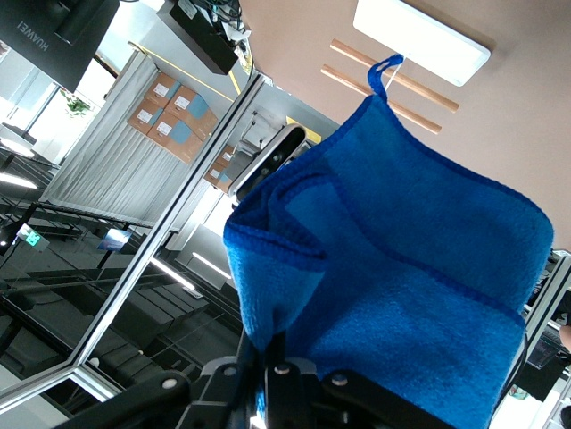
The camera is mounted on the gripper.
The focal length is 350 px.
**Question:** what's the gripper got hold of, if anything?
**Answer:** a blue cloth

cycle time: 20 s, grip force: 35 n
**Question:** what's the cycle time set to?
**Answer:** the cycle time is 20 s.

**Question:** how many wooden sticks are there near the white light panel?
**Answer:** there are two wooden sticks.

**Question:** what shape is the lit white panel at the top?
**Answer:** a rounded rectangle

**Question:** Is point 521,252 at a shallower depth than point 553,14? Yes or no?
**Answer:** Yes

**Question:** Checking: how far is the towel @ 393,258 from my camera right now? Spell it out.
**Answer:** Eighteen centimetres

